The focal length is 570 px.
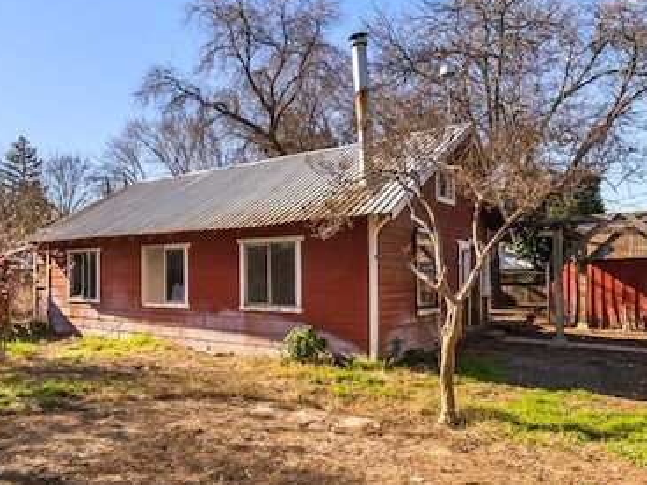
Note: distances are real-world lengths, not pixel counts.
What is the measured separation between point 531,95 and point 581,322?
6.71 meters

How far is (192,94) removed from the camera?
25.7 meters

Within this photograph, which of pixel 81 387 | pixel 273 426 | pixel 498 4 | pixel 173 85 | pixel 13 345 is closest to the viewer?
pixel 273 426

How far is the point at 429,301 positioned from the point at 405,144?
5.07m

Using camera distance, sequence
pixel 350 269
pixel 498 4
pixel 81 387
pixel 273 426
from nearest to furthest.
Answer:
pixel 273 426 → pixel 81 387 → pixel 350 269 → pixel 498 4

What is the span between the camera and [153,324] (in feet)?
41.3

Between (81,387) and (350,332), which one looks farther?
(350,332)

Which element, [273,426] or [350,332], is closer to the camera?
[273,426]

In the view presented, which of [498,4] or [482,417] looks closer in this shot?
[482,417]

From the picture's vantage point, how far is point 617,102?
17.7 meters

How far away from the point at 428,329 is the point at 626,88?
35.0 ft

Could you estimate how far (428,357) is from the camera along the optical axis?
10796mm

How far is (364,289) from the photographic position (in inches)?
392

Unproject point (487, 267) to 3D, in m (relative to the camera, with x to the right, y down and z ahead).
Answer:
(4.39, 0.72, 16.36)

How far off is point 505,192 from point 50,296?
497 inches

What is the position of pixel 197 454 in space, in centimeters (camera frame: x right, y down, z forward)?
(-117, 197, 511)

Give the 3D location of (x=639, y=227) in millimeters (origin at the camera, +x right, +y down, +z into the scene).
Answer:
(6330, -281, 12700)

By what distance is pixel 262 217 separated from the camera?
1069 centimetres

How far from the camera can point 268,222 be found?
33.9ft

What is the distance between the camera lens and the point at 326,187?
1097cm

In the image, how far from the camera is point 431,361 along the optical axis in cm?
1060

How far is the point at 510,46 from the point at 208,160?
1738 centimetres

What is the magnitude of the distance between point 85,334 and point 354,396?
901 cm
